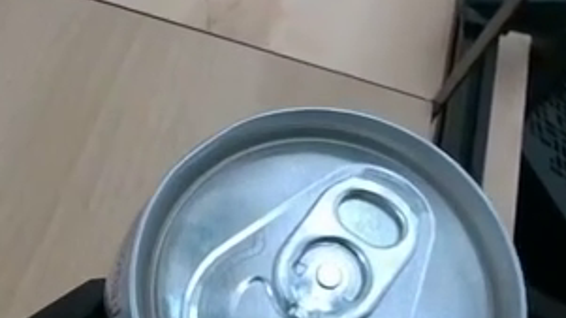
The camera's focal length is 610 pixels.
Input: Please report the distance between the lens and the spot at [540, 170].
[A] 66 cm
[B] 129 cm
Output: [A]
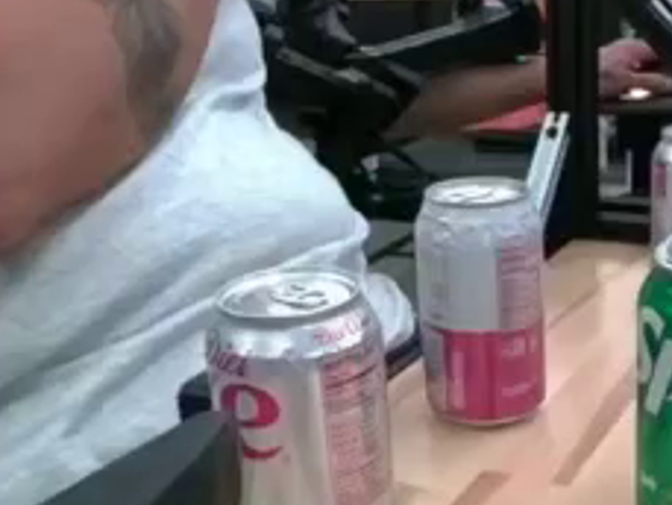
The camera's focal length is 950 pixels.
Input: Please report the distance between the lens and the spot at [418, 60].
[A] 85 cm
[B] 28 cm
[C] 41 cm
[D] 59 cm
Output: [A]
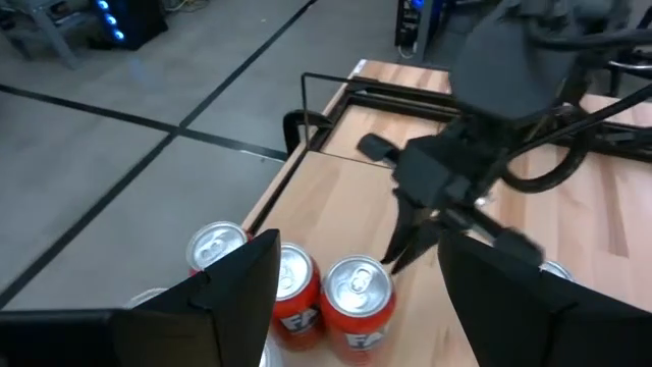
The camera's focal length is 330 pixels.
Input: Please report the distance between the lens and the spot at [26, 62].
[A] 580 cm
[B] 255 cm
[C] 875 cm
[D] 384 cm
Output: [B]
